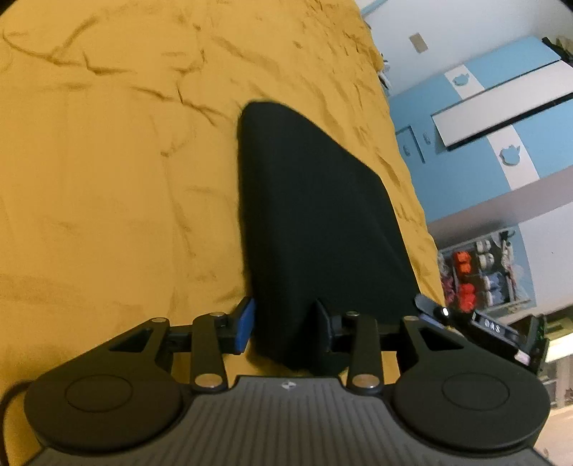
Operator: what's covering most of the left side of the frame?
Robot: It's a wrinkled mustard-yellow fabric, like a bedspread.
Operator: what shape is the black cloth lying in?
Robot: It's a long, bunched-up shape that is narrow at the top and widens toward the bottom.
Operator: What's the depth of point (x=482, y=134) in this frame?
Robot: 122.7 centimetres
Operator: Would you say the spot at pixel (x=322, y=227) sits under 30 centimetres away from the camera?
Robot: yes
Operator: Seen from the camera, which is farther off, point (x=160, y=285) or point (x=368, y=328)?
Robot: point (x=160, y=285)
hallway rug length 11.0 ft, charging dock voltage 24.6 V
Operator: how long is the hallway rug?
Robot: 11.0 ft
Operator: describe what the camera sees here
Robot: A black gripper is at a crumpled black cloth on a wrinkled yellow bedspread, with pale blue and white panels and some red and grey items off to the right.
